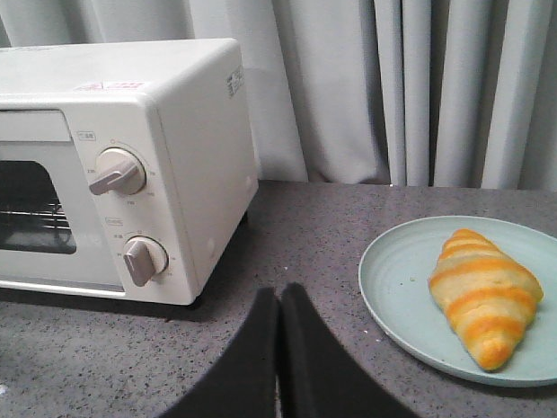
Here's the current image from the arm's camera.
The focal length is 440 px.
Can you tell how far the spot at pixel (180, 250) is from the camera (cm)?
The spot at pixel (180, 250) sits about 34.6 centimeters away.
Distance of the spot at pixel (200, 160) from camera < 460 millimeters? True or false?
true
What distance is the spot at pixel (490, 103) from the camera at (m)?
I'd say 0.526 meters.
